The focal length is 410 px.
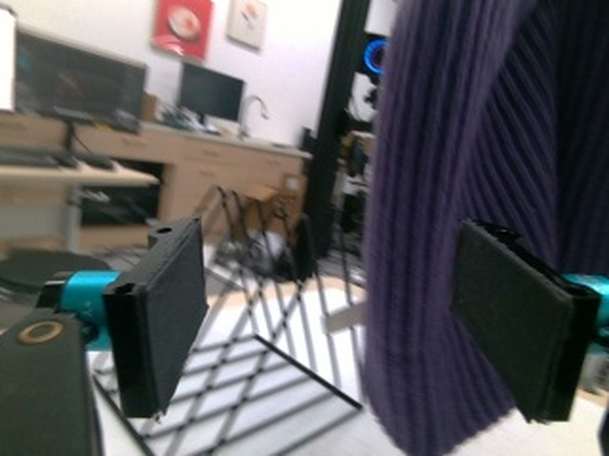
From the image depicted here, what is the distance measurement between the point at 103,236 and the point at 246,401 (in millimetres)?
2692

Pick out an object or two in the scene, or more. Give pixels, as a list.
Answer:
- beanie [474,162]

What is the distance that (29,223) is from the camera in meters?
1.79

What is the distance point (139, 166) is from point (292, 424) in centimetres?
276.3

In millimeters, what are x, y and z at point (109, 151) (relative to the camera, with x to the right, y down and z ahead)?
(-1225, -484, 2542)

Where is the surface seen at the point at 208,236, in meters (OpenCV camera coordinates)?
(-0.789, 0.070, 3.363)

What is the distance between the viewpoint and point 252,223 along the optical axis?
3401mm

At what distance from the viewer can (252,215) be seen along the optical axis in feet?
11.13

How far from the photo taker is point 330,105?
151.6cm

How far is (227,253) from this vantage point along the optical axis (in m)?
2.71

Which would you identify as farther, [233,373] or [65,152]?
[65,152]

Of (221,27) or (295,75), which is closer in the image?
(221,27)

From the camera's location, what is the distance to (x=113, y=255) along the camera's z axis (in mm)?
2646

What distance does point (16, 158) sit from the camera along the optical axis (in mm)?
1448

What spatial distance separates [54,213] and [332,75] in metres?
1.40

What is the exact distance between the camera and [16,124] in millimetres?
2187

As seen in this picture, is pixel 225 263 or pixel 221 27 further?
pixel 221 27

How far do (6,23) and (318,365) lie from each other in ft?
5.58
